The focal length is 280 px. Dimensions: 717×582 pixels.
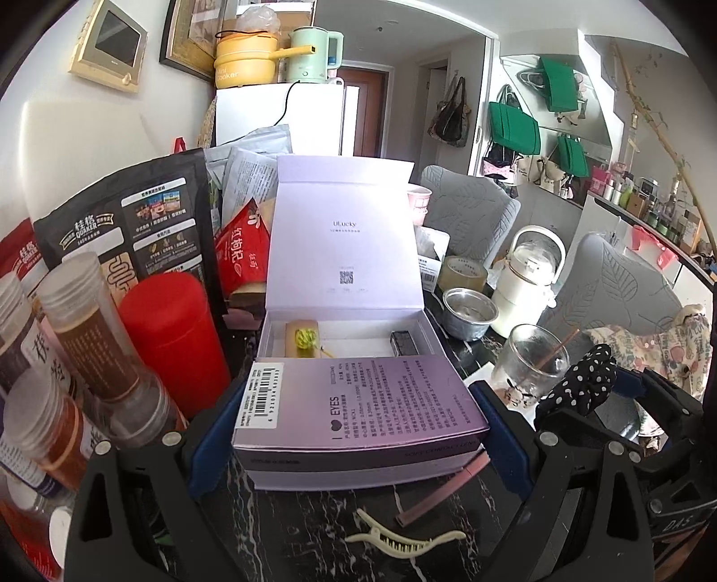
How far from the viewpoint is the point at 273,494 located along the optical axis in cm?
21.7

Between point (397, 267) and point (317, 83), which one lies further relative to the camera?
point (317, 83)

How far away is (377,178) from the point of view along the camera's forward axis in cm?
43.4

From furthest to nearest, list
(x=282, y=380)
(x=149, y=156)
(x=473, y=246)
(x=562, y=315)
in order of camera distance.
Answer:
(x=473, y=246)
(x=562, y=315)
(x=149, y=156)
(x=282, y=380)

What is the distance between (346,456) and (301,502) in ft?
0.678

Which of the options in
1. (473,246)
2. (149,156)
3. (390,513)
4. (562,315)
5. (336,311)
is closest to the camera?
(390,513)

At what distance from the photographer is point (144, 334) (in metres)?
0.187

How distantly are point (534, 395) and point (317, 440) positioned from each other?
282 millimetres

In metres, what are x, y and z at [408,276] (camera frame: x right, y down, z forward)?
(0.075, -0.039, 0.401)

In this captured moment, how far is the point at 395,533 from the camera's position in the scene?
0.596ft

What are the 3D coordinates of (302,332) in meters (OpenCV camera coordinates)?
(-0.064, 0.035, 0.319)

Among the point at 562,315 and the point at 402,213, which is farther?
the point at 562,315

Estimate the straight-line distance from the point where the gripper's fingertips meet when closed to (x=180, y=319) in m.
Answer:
0.178

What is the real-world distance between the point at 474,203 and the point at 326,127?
1.897 feet

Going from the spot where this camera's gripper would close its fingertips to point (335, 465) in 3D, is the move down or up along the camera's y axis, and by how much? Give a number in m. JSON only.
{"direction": "down", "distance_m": 0.020}

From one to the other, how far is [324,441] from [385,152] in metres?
3.923

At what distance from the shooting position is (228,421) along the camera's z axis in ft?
0.277

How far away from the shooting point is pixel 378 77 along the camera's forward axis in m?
2.813

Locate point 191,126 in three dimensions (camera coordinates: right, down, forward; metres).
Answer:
(-0.548, -0.582, 0.646)

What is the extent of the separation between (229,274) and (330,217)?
0.582 ft

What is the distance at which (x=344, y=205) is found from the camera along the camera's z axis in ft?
1.389

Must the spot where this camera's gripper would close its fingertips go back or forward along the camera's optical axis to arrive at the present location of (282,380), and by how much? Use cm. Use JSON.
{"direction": "back", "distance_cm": 2.7}

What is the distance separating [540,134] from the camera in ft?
5.209

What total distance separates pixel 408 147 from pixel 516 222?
1625 millimetres

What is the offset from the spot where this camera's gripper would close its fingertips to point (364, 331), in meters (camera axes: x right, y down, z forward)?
(0.011, 0.008, 0.270)

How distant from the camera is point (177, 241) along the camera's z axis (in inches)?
10.95
